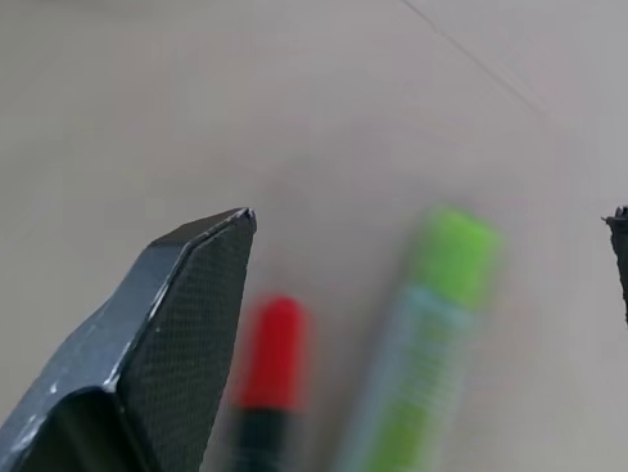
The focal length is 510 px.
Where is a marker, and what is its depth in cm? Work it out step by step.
Location: (267, 399)
Opposite edges: (239, 389), (300, 395)
Apparent size = sqrt((300 - 239)^2 + (395 - 389)^2) = 61 px
Real size ≈ 1.8 cm
Depth = focal length * real size / apparent size = 510 * 1.8 / 61 = 15.0 cm
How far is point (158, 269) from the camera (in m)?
0.068
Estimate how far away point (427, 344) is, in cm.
16.7
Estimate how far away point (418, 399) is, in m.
0.157
